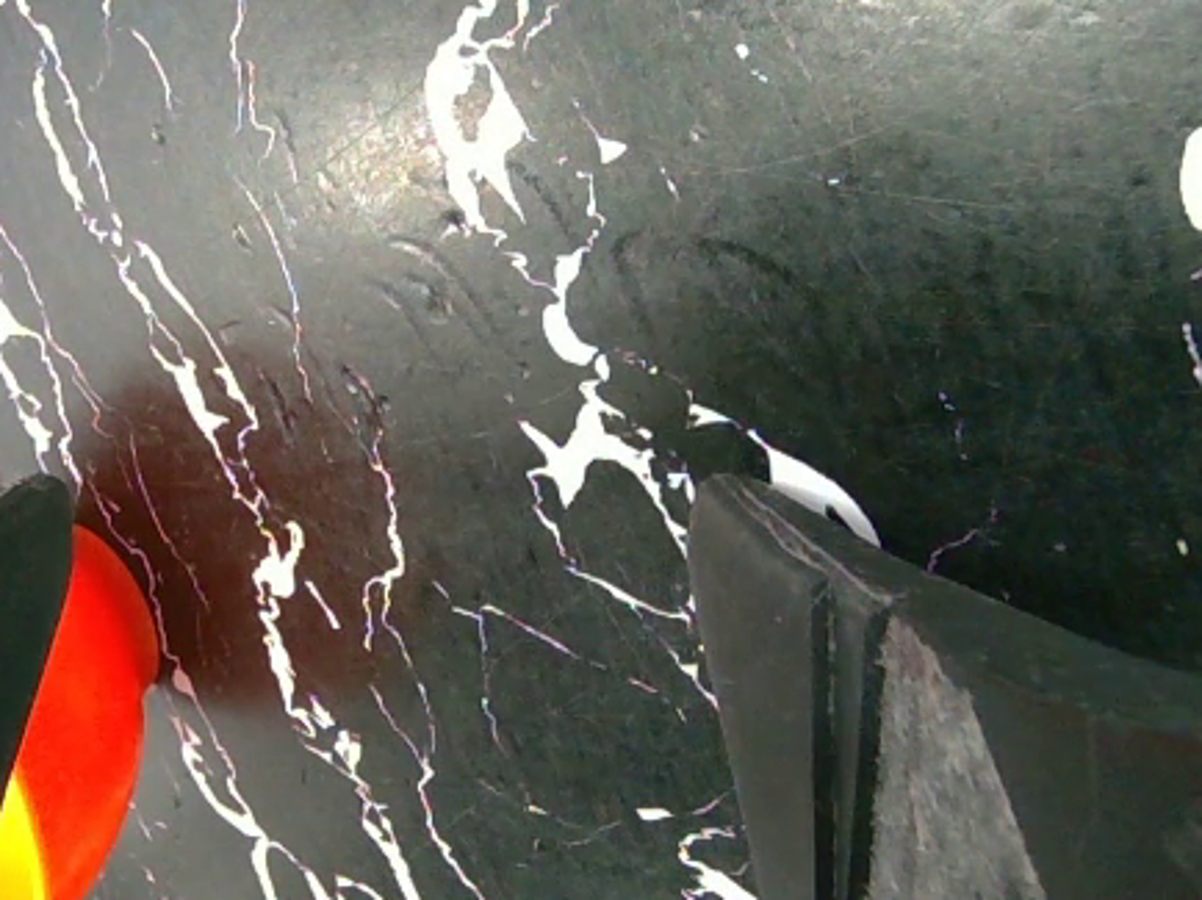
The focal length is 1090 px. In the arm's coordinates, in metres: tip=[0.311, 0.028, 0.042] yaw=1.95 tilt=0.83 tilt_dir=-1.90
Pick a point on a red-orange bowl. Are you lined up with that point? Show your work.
Red-orange bowl: pixel (59, 823)
Spot straight below the gripper: (506, 423)
Error right in the picture ≈ -0.065 m
Error up in the picture ≈ -0.085 m
Picture right, in the arm's axes = (cos(yaw), sin(yaw)) = (cos(1.95), sin(1.95)) = (-0.370, 0.929)
Picture up, in the arm's axes = (-sin(yaw), cos(yaw)) = (-0.929, -0.370)
Move = error right * picture right + error up * picture up = -0.065 * (-0.370, 0.929) + (-0.085) * (-0.929, -0.370) = (0.103, -0.029) m
Target = tip + move = (0.311, 0.028) + (0.103, -0.029) = (0.414, -0.001) m
Length of the move = sqrt(0.103^2 + (-0.029)^2) = 0.107 m
Lined up (within 0.02 m)? 0.107 >= 0.02, so no
